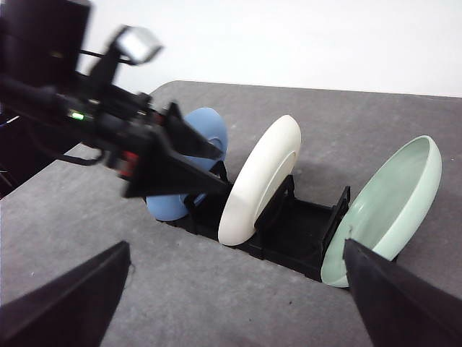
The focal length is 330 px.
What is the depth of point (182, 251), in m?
0.53
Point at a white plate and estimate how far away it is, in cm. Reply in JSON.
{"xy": [271, 160], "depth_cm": 36.9}
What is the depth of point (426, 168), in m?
0.29
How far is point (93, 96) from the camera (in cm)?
28.7
